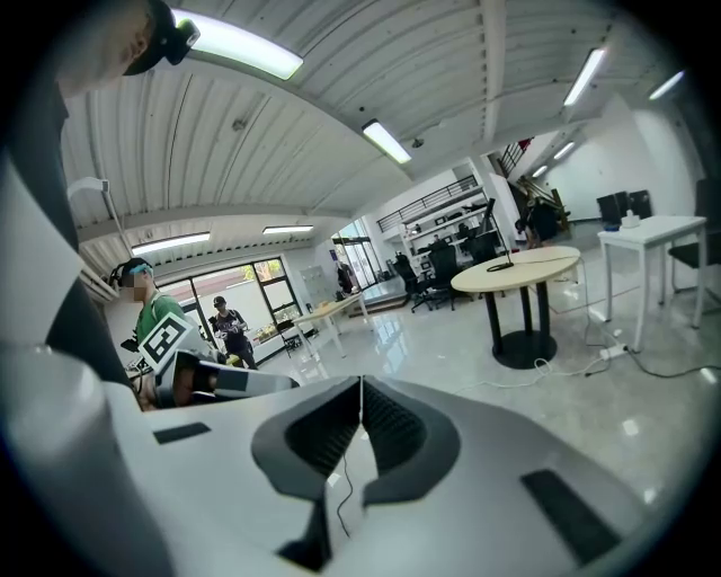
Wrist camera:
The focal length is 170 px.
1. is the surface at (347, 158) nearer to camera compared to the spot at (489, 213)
No.
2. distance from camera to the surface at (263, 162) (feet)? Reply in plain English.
The camera is 5.3 feet from the surface at (263, 162).
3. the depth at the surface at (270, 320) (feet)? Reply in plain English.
Maybe 14.2 feet.
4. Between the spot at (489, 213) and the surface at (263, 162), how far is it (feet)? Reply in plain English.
It comes to 8.2 feet.
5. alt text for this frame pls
Fisheye gripper view of a bright room with tables, office chairs and people in the background.
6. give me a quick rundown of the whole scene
A tilted fisheye view looks past a white gripper with dark ridged pads into a bright room with a glossy floor and a corrugated ceiling. A round wooden-topped table and a white table stand on the right with cables on the floor, and black office chairs sit near shelves further back. On the left there's a person in green by a black-and-white marker, and another person in dark clothes near the windows.
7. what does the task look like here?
Unclear, the gripper isn't holding any obvious object
